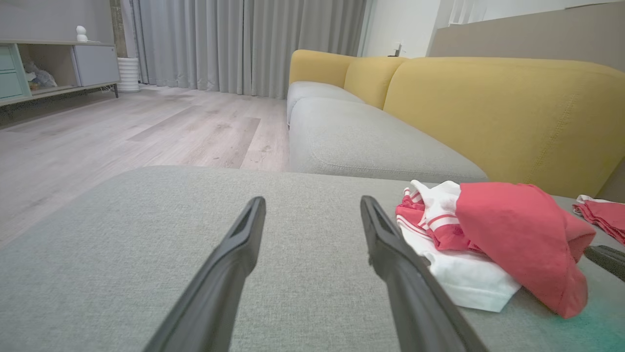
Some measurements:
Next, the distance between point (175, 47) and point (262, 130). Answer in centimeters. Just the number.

232.0

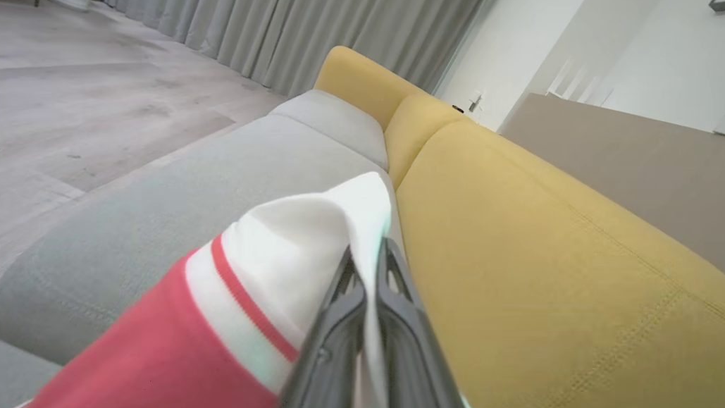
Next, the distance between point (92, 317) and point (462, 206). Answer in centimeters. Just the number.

66.4

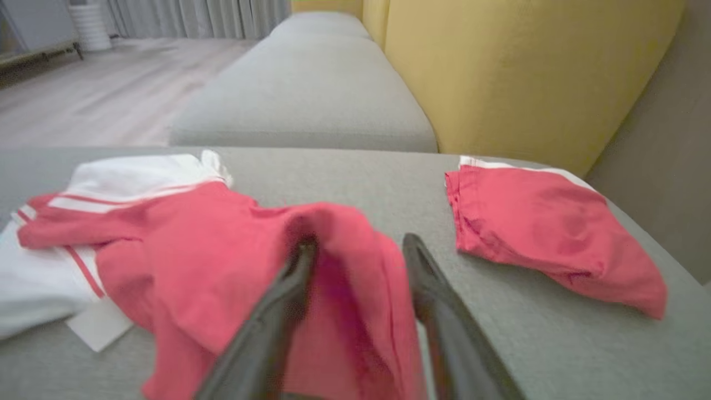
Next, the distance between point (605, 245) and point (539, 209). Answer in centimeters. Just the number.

5.4

